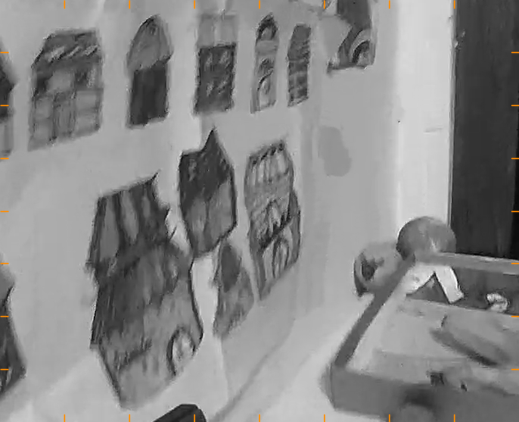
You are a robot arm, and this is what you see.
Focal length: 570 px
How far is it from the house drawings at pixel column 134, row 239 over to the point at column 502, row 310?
379 mm
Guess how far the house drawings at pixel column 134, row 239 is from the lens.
278 mm
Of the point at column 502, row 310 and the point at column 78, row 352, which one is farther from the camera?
the point at column 502, row 310
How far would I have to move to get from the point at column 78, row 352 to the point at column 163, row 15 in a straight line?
167 mm
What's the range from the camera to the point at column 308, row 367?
439 mm
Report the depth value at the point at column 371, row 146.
577 mm
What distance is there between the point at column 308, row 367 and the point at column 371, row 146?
250 mm
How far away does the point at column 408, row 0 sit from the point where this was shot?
606 mm
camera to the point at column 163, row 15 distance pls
272 mm
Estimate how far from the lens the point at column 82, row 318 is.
250 mm
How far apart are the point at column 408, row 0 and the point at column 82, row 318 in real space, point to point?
524 mm
